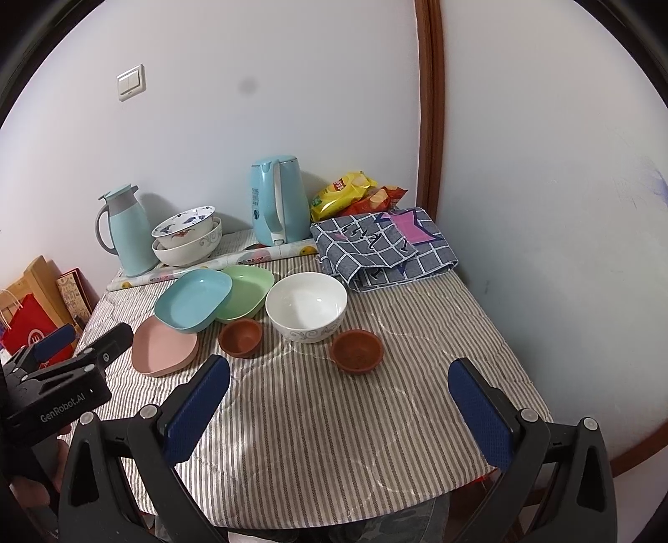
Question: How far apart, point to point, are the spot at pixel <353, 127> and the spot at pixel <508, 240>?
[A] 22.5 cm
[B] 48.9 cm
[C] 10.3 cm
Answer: B

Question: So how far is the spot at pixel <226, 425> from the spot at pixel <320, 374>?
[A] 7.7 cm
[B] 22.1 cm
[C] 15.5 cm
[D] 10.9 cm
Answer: C

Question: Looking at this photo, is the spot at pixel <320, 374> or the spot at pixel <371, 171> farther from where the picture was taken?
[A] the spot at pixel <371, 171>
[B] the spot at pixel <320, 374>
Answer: A

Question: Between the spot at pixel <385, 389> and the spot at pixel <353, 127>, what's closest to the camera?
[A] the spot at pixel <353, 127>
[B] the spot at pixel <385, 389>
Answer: B

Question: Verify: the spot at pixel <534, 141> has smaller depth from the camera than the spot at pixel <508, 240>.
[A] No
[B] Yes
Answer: B

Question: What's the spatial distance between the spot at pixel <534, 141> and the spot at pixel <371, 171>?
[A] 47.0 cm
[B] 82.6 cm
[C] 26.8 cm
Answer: A

